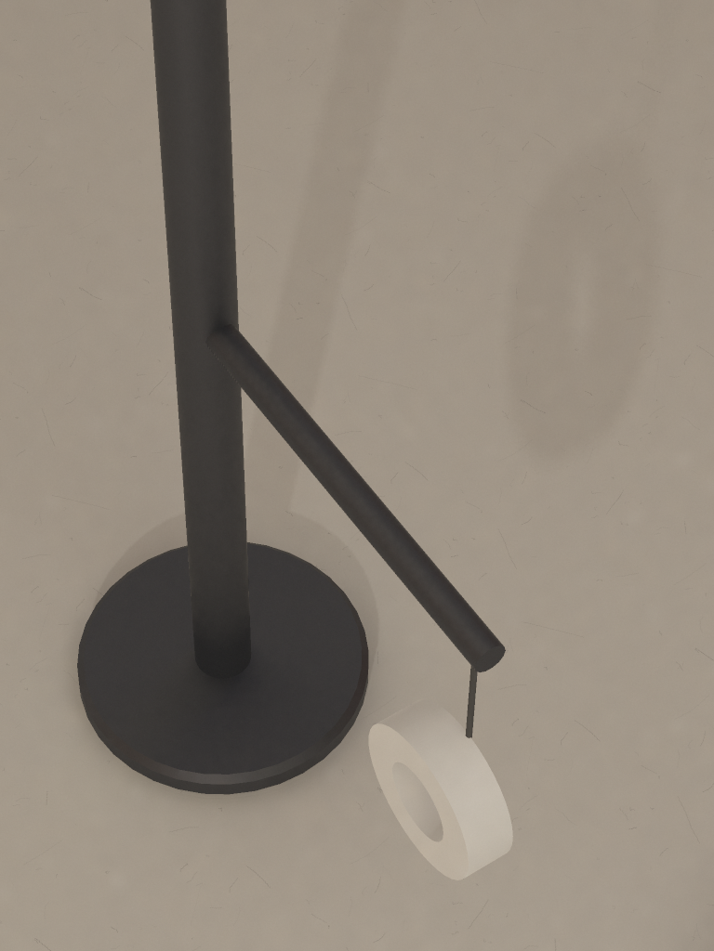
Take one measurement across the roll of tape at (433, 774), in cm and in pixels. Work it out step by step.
Physical size ~ 6.2 cm
Edge pixels: (397, 711), (485, 865)
Size in pixels = sqrt((485 - 397)**2 + (865 - 711)**2) = 177 px
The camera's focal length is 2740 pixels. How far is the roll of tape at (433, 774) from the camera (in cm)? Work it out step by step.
Distance from the camera = focal length * physical size / size in pixels = 2740 * 6.2 / 177 = 96.0 cm
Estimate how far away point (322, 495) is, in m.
1.24
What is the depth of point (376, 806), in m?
1.14
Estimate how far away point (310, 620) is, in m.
1.18
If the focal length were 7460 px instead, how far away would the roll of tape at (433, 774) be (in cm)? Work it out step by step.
Distance from the camera = focal length * physical size / size in pixels = 7460 * 6.2 / 177 = 261.3 cm
